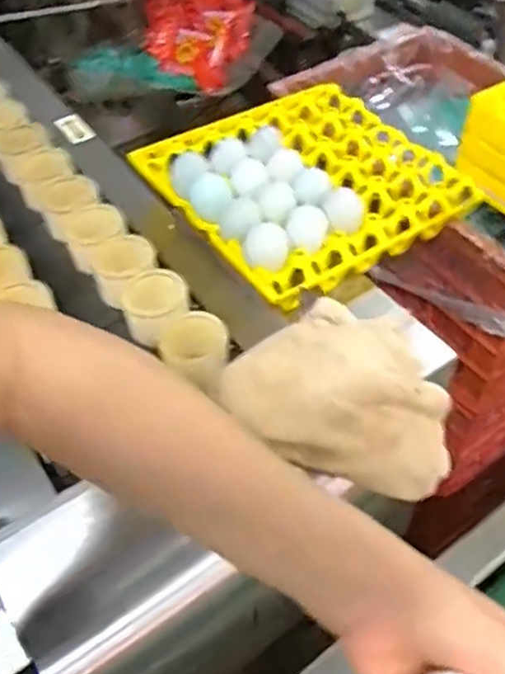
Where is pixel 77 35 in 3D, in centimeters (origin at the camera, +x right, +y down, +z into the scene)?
(-49.4, -85.4, 190.9)

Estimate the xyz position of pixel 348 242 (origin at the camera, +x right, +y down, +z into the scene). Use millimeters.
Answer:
(98, -95, 664)

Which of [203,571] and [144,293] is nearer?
[203,571]

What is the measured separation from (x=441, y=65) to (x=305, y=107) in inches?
12.23

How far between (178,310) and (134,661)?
0.300 m

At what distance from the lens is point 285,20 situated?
1.706 m

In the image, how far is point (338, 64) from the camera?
0.931 metres

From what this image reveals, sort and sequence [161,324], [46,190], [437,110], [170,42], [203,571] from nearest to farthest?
[203,571] → [161,324] → [46,190] → [437,110] → [170,42]

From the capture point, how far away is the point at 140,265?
2.207ft

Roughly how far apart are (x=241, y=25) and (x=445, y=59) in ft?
3.028

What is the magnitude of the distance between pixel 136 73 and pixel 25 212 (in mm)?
1057

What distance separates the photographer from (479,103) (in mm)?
685

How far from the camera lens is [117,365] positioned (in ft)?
1.165

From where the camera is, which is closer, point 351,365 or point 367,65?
point 351,365

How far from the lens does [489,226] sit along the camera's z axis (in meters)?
0.773

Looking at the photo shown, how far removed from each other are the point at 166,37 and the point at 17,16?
16.90 inches

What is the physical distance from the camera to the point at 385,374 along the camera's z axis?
1.662ft

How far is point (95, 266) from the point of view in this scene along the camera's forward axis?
696 mm

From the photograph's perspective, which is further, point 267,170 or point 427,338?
point 267,170

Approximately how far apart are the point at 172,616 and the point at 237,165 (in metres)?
0.460

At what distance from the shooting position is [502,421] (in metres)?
0.983

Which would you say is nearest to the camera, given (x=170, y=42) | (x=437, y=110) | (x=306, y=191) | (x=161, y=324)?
(x=161, y=324)

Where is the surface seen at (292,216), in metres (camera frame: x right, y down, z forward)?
(0.041, -0.122, 0.667)
